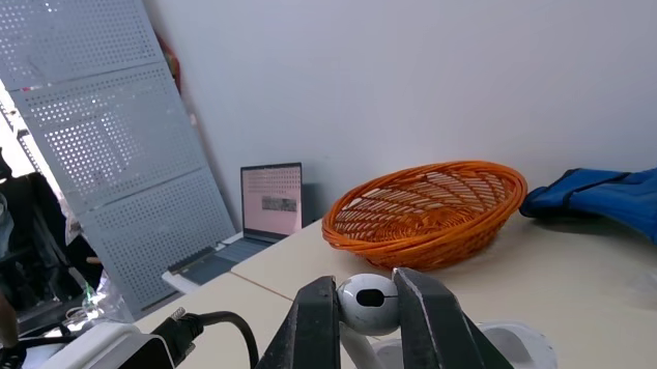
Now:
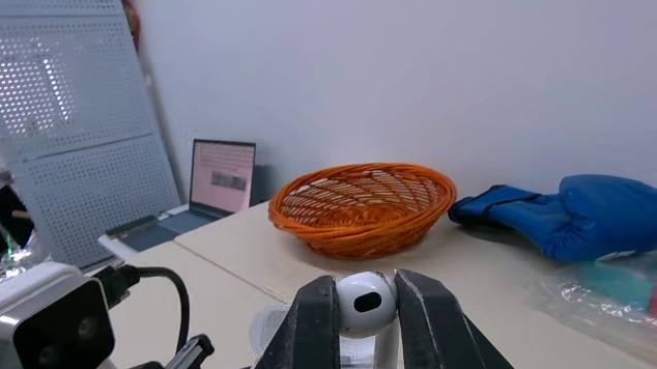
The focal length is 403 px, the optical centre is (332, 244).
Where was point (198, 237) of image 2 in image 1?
[254, 266]
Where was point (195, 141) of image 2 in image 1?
[242, 169]
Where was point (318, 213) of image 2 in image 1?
[374, 225]
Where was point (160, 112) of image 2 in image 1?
[207, 146]
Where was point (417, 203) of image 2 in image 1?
[481, 202]
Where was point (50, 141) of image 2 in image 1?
[111, 188]
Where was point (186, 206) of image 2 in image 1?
[240, 234]
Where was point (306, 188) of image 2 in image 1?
[358, 201]
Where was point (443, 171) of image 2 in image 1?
[506, 164]
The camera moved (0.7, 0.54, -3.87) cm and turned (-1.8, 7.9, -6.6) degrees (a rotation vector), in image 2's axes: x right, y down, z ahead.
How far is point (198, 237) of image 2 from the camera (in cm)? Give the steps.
Match in image 1: (254, 266)
Lens distortion: small
Without the rotation = (254, 266) rotated by (1.8, -7.9, 6.6) degrees = (193, 241)
Parallax in x = 193 - 198 = -5 px, too small to triangulate
Depth by eye ≈ 67.1 cm
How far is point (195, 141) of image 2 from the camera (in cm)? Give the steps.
Match in image 1: (242, 169)
Lens distortion: small
Without the rotation = (242, 169) rotated by (1.8, -7.9, 6.6) degrees = (191, 139)
Parallax in x = 191 - 195 = -4 px, too small to triangulate
Depth by eye ≈ 108.9 cm
